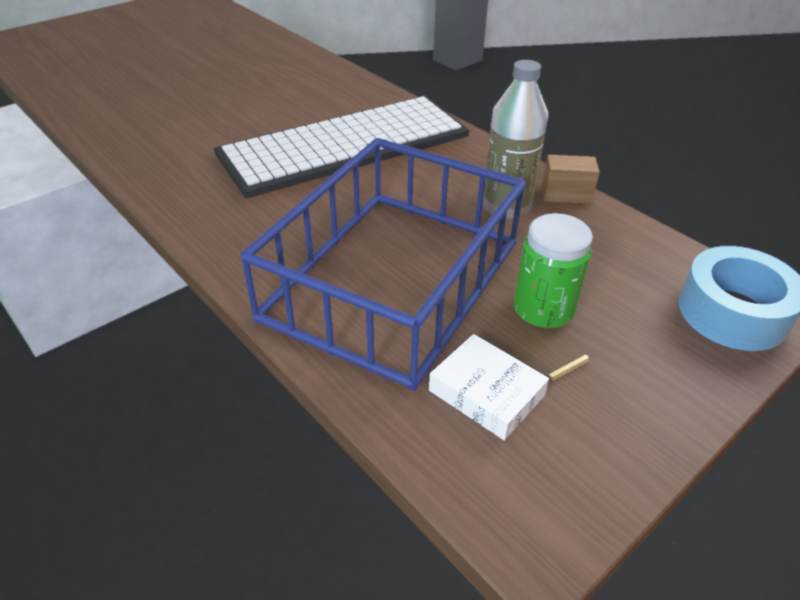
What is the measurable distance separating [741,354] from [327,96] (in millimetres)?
751

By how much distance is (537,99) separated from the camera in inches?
29.92

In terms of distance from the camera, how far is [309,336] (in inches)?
26.60

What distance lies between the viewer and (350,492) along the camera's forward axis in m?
1.324

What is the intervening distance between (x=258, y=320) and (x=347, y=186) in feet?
0.929

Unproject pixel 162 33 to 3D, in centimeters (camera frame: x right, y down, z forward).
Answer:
(-46.9, -52.6, 129.5)

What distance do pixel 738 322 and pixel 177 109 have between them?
2.864ft

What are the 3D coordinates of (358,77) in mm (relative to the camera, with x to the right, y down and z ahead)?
(-73, -393, 1158)

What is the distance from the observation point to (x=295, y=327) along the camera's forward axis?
0.702 m

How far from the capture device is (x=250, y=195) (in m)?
0.876

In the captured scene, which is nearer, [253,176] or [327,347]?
[327,347]

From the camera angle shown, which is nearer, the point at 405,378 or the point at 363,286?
the point at 405,378

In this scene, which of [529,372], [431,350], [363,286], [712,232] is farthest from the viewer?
[712,232]

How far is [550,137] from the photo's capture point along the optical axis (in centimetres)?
239.7

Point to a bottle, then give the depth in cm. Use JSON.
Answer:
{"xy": [516, 138], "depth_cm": 77.5}

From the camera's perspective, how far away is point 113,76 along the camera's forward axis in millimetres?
1149

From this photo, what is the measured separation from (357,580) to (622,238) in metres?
0.781

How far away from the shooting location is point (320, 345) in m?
0.669
